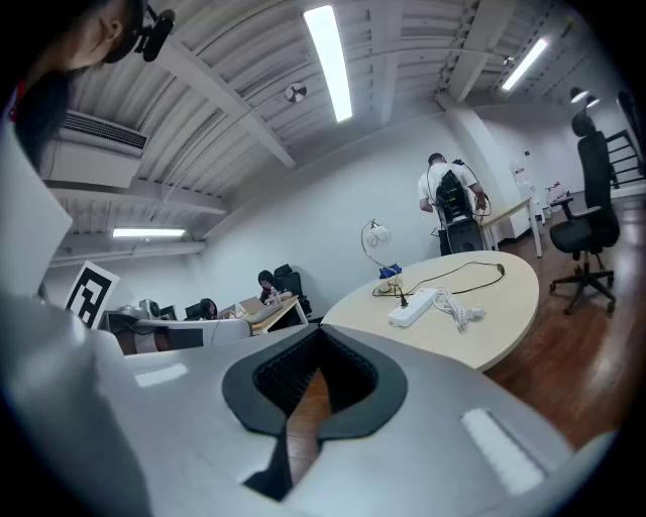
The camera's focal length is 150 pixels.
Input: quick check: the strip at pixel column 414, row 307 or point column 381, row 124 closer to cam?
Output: strip at pixel column 414, row 307
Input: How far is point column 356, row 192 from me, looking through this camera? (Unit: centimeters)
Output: 207.1
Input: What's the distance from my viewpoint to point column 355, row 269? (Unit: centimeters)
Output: 215.8
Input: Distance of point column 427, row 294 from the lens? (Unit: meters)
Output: 0.485
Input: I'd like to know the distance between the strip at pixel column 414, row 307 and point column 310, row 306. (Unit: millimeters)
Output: 2066
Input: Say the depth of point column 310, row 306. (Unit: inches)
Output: 92.2
